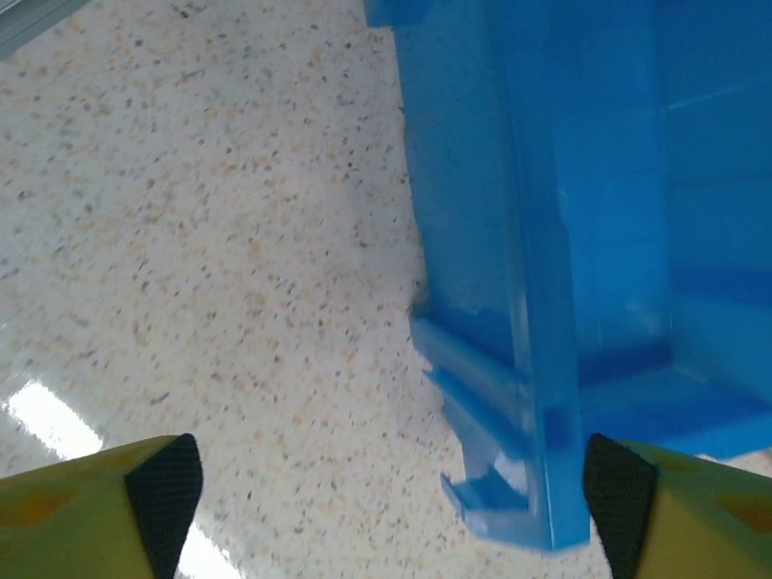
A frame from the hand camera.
to point at the blue bin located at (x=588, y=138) how must the gripper move in left right and up down
=> The offset is 9.0 centimetres right and 3.7 centimetres up.
Given the gripper's current pointing direction, how far ahead of the fingertips is the blue bin?
=> 15.9 centimetres or so.
